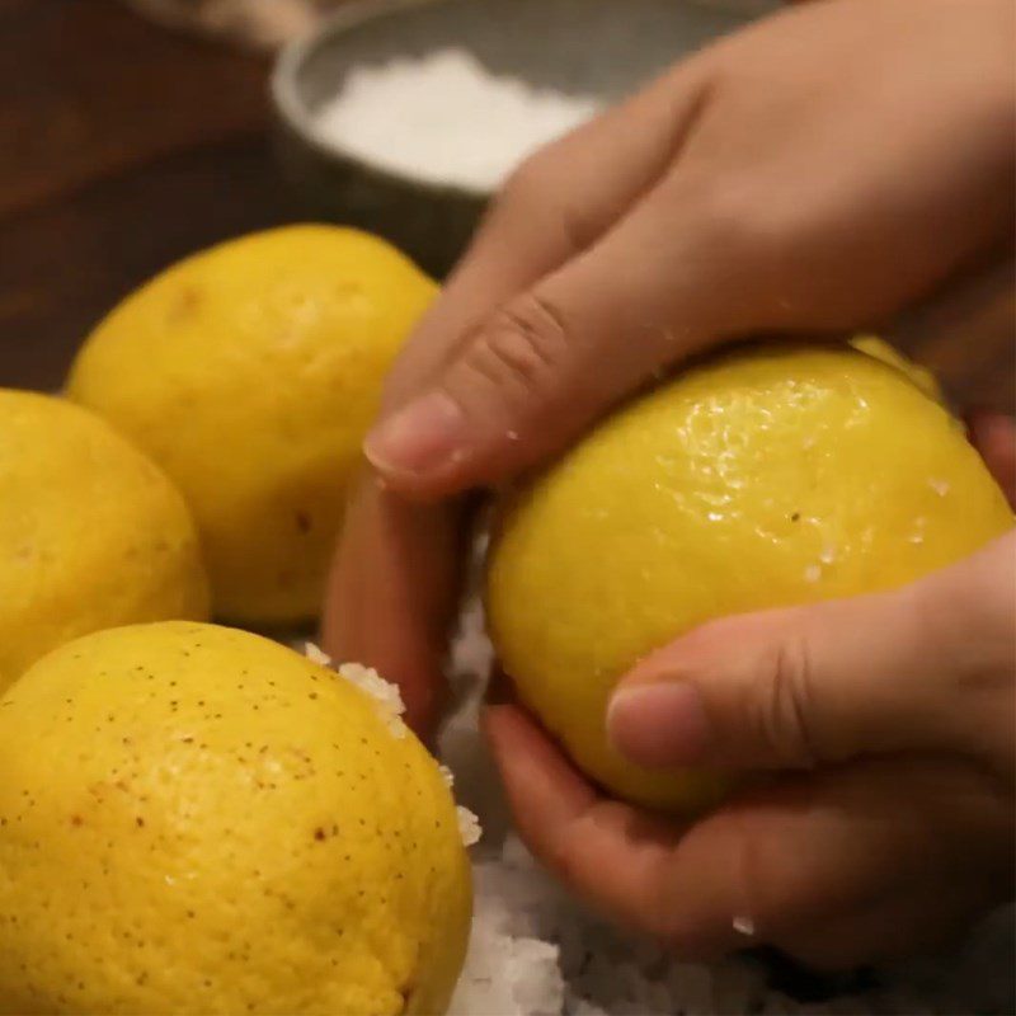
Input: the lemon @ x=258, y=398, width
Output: 6.5cm
